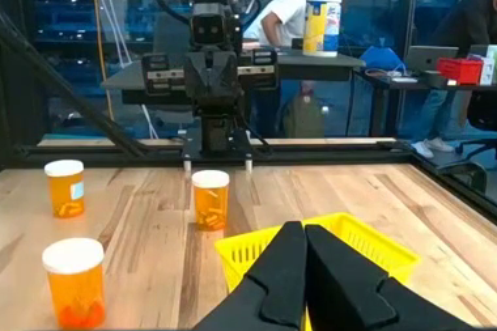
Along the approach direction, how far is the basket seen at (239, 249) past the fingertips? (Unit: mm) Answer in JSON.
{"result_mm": 244}
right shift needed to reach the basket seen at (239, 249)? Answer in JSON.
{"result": false}
